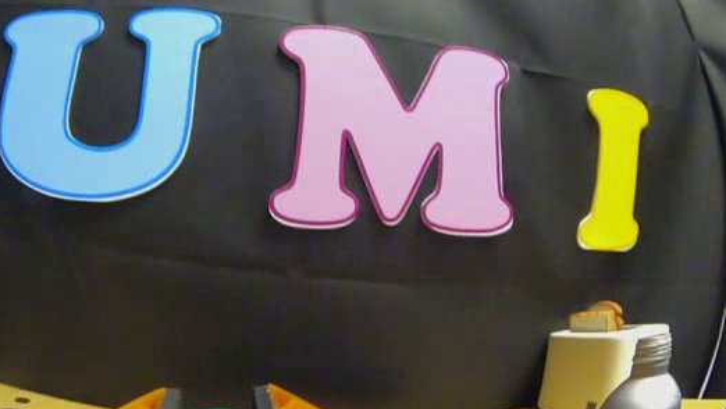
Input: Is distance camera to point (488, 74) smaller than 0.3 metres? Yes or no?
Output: no
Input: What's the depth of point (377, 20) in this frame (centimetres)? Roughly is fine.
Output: Estimated at 64 centimetres.
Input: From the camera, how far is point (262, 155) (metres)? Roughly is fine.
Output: Approximately 0.56 metres.
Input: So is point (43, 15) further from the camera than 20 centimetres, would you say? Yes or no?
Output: yes
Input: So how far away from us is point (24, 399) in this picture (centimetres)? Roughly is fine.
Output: Point (24, 399) sits about 45 centimetres away.
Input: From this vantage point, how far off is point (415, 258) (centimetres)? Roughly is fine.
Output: About 60 centimetres from the camera.
